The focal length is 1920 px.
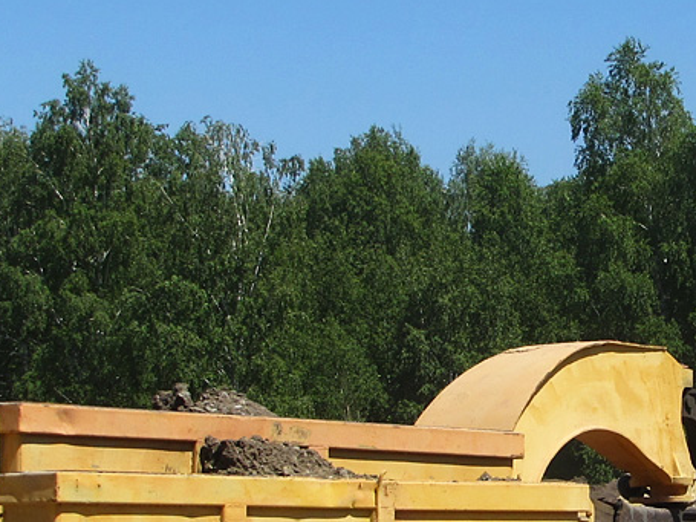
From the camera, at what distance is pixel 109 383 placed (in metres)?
42.0

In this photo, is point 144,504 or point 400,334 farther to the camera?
point 400,334

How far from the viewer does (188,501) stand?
9.50 meters

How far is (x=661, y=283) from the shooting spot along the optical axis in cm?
5192

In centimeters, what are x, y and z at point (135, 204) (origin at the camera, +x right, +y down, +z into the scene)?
(-474, -125, 4395)

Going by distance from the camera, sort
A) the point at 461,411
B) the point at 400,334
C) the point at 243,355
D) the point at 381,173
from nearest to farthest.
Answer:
the point at 461,411, the point at 243,355, the point at 400,334, the point at 381,173

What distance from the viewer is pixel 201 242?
43.6 m

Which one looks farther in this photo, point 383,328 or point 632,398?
point 383,328

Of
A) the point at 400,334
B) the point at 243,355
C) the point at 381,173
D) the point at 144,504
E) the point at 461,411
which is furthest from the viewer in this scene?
the point at 381,173

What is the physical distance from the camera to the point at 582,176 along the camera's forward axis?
65013 millimetres

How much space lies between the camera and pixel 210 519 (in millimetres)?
9603

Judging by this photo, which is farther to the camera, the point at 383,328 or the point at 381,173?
the point at 381,173

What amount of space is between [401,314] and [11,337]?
39.3 feet

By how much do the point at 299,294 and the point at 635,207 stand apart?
54.4ft

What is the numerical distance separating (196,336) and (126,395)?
208cm

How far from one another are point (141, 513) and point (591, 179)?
183 feet

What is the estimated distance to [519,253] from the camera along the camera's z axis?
225ft

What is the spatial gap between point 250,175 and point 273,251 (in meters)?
2.88

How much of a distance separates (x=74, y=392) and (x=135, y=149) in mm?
6503

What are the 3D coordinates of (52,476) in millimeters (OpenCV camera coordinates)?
(-1369, 1006, 9072)

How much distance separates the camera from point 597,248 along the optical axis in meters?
51.9

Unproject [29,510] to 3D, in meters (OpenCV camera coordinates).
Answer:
(-1.50, 1.18, 9.24)

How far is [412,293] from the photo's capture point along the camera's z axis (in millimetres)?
51483
